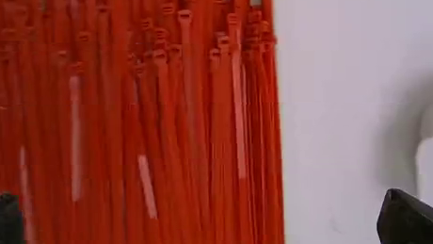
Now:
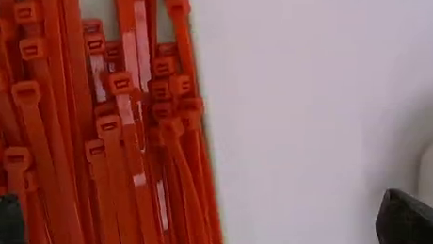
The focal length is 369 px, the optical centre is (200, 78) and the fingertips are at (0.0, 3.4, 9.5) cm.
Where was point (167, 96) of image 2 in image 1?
[256, 32]
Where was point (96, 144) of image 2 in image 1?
[216, 51]
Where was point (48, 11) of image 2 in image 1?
out of view
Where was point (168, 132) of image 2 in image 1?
[256, 50]
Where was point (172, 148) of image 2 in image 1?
[257, 61]
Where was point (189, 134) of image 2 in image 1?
[268, 53]
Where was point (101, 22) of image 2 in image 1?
out of view
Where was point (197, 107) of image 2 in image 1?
[272, 40]
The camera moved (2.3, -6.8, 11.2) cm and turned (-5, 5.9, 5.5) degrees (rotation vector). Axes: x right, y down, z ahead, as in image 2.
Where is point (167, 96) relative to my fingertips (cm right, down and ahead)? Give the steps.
Same point in image 1: (256, 32)
Lens distortion: small
Without the rotation = (256, 32) rotated by (5, -5.9, -5.5) degrees = (212, -4)
Shift in y = -4 − 96 = -100 px
Pixels from centre = -4 − 78 = -82 px
Depth = (focal length × move down − pixels from centre × move ahead) / shift = (369 × (-6.8) − (-82) × 11.2) / (-100) = (-2509.2 − (-918.4)) / (-100) = -1590.8 / (-100) = 15.9 cm
Right of the camera = (x − centre x) × depth / focal length = (167 − 200) × 15.9 / 369 = -1.4 cm
Down from the camera = (y − centre y) × depth / focal length = (96 − 78) × 15.9 / 369 = 0.8 cm
From the fingertips = (right, down, depth) − fingertips = (-1.4, 0.8, 15.9) − (0.0, 3.4, 9.5) = (-1.4, -2.6, 6.4) cm
Between the fingers? no
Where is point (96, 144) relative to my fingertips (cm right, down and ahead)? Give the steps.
Same point in image 1: (216, 51)
Lens distortion: small
Without the rotation = (216, 51) rotated by (5, -5.9, -5.5) degrees = (174, 19)
Shift in y = 19 − 144 = -125 px
Pixels from centre = 19 − 78 = -59 px
Depth = (focal length × move down − pixels from centre × move ahead) / shift = (369 × (-6.8) − (-59) × 11.2) / (-125) = (-2509.2 − (-660.8)) / (-125) = -1848.4 / (-125) = 14.8 cm
Right of the camera = (x − centre x) × depth / focal length = (96 − 200) × 14.8 / 369 = -4.2 cm
Down from the camera = (y − centre y) × depth / focal length = (144 − 78) × 14.8 / 369 = 2.6 cm
From the fingertips = (right, down, depth) − fingertips = (-4.2, 2.6, 14.8) − (0.0, 3.4, 9.5) = (-4.2, -0.8, 5.3) cm
Between the fingers? no
